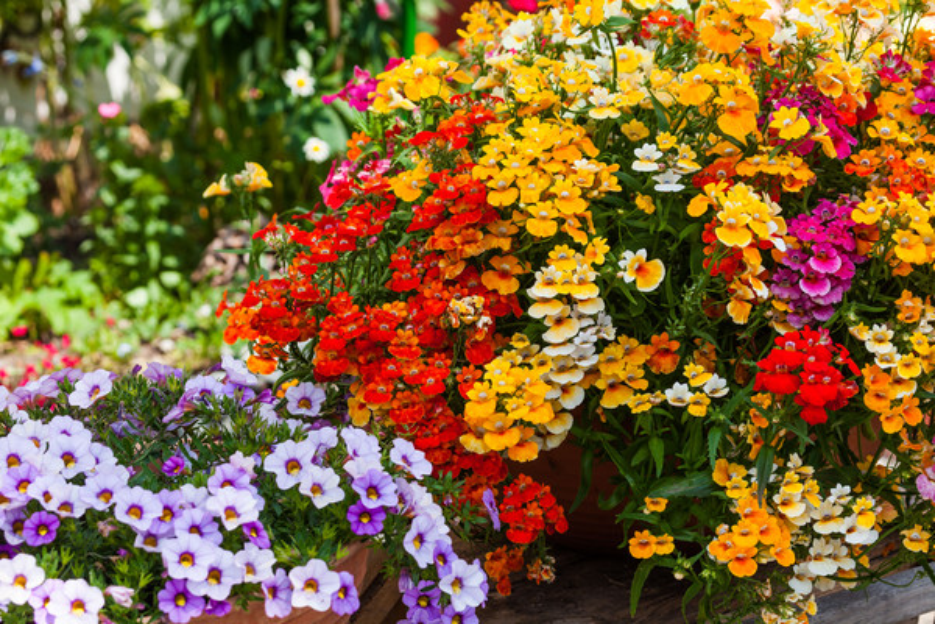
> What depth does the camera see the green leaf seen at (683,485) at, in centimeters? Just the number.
86.5
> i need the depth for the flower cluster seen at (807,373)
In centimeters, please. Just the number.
81.5
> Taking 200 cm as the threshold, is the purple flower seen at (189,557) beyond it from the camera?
no
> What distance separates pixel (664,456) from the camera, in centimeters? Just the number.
89.8
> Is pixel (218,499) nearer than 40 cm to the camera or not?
no
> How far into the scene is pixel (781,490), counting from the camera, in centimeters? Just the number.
84.9
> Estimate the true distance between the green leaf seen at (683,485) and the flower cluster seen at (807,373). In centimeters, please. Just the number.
10.3
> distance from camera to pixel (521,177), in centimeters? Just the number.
89.0
